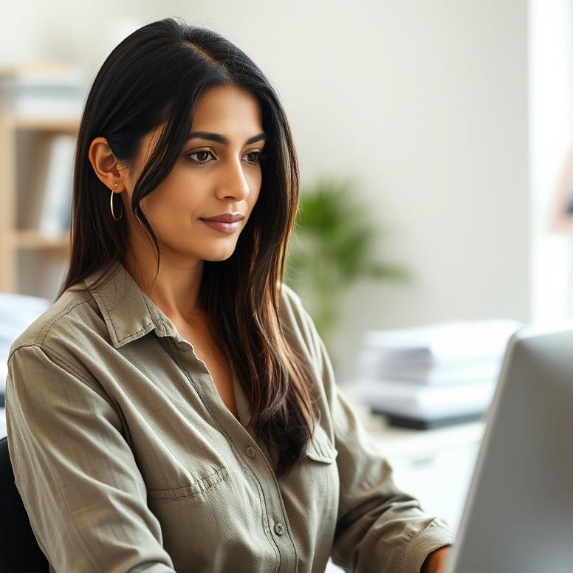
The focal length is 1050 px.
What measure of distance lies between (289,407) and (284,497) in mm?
127

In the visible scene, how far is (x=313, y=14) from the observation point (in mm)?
3786

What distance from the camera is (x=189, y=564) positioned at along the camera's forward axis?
1.28 meters

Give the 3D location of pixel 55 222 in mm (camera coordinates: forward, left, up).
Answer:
(3870, 853, 235)

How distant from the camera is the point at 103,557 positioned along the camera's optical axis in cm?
111

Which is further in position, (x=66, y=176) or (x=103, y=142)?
(x=66, y=176)

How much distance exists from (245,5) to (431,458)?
7.55ft

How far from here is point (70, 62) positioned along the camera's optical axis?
407 cm

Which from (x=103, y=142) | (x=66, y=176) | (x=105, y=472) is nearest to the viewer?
(x=105, y=472)

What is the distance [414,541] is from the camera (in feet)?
4.66

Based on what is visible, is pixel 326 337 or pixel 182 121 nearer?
pixel 182 121

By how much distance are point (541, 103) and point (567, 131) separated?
0.43 ft

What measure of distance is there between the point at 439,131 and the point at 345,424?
1.99 m

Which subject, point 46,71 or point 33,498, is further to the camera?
point 46,71

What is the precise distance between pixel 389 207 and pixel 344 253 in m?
0.22

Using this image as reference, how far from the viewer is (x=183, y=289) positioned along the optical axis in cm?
153

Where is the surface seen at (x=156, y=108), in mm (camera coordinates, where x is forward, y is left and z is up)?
(1341, 165, 227)

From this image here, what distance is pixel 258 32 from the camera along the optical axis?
3994mm

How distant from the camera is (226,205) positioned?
55.1 inches

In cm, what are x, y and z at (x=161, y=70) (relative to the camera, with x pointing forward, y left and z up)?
(135, 16, 28)

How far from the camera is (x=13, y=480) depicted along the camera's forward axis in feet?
4.41

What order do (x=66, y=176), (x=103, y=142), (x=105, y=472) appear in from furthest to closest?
(x=66, y=176), (x=103, y=142), (x=105, y=472)

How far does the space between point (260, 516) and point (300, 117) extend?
8.78ft
